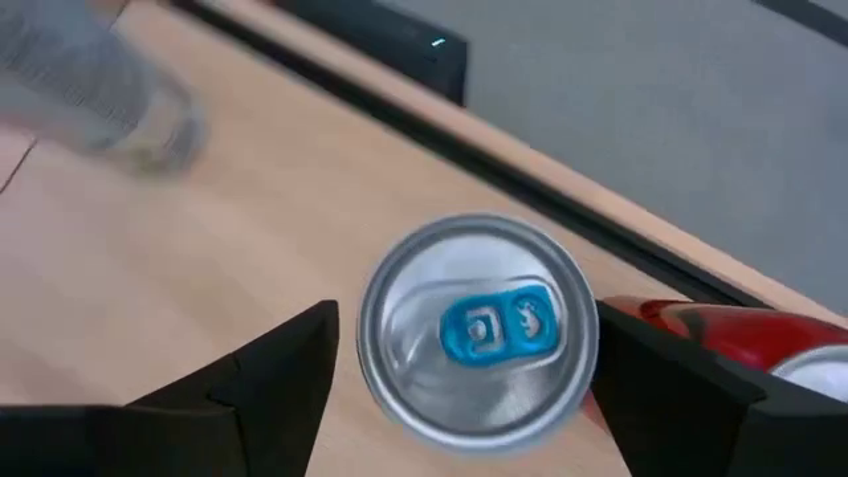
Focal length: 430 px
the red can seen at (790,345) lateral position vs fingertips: 3.1 inches right
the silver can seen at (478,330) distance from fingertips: 0.8 inches
